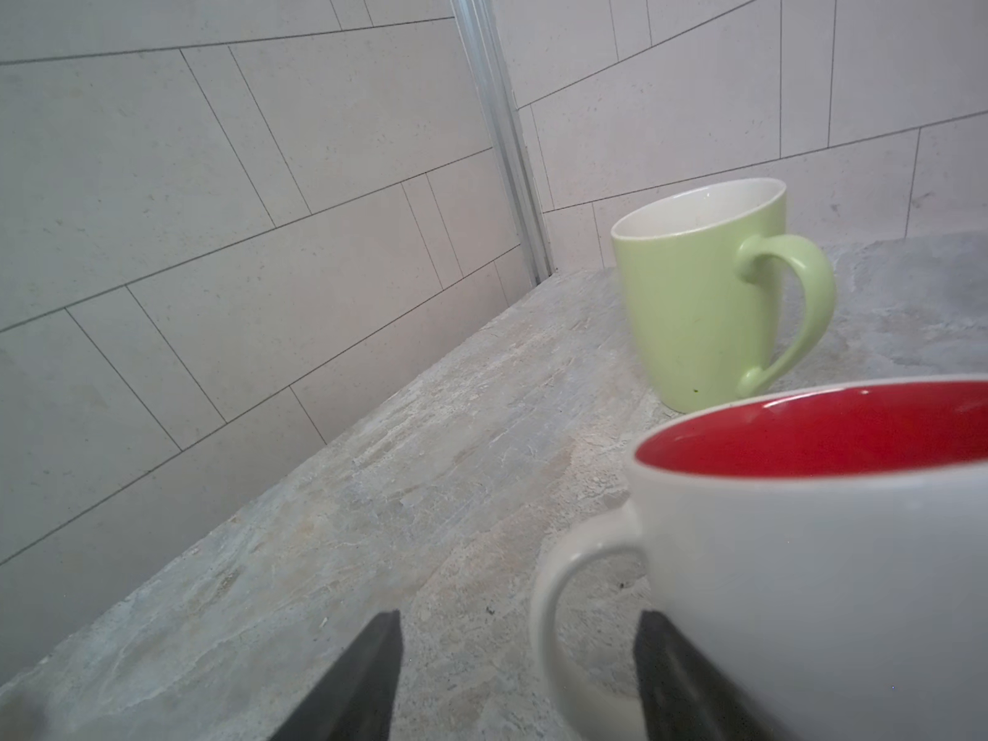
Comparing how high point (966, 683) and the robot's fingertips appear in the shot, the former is lower.
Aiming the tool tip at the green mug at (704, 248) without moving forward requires 8.2 cm right and 5.7 cm up.
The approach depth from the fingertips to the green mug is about 12.9 cm.
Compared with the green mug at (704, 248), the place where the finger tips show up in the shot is lower.
